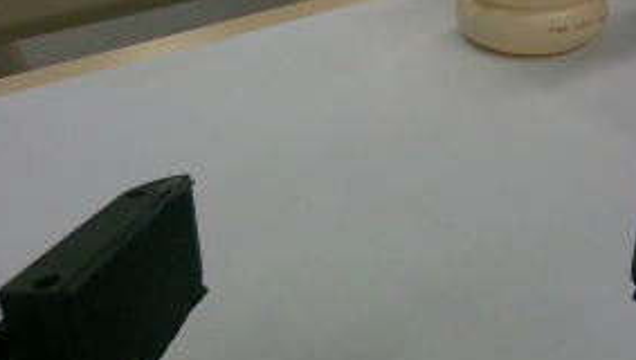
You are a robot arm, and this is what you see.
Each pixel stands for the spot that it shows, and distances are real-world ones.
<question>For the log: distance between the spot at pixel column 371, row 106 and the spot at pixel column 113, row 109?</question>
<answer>The distance from the spot at pixel column 371, row 106 to the spot at pixel column 113, row 109 is 7 inches.</answer>
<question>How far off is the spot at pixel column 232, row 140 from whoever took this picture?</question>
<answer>From the viewpoint of this photo, the spot at pixel column 232, row 140 is 11 inches away.</answer>
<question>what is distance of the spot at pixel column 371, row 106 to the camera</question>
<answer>The picture puts the spot at pixel column 371, row 106 at a depth of 11 inches.</answer>
